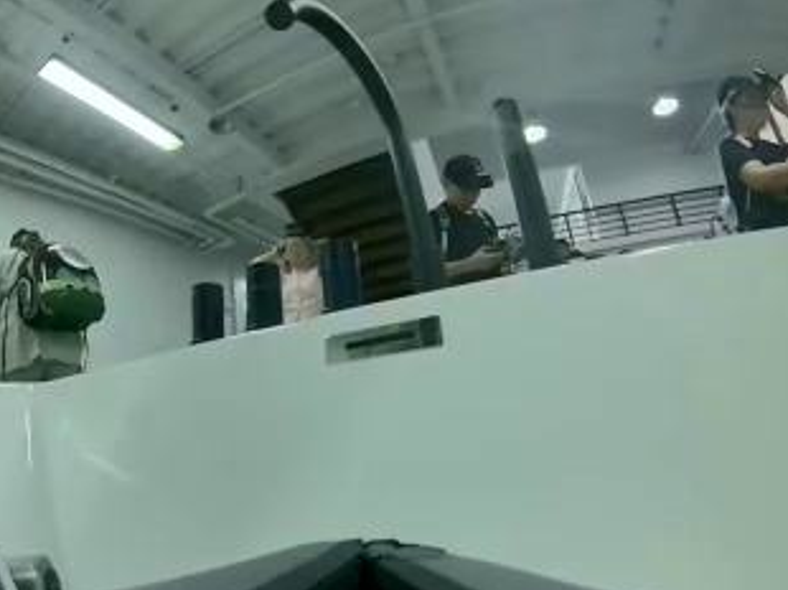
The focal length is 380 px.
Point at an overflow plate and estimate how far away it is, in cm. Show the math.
Pixel: (385, 336)
Endpoints: (327, 350), (442, 330)
Size in the image = √((442 − 327)² + (350 − 330)²) = 117 px
True size ≈ 10.8 cm
Depth = focal length × true size / size in the image = 380 × 10.8 / 117 = 35.1 cm
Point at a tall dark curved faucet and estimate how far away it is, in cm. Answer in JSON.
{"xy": [372, 92], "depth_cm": 37.7}
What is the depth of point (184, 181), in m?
3.59
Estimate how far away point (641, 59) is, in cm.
221.4
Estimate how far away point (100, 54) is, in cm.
187.3
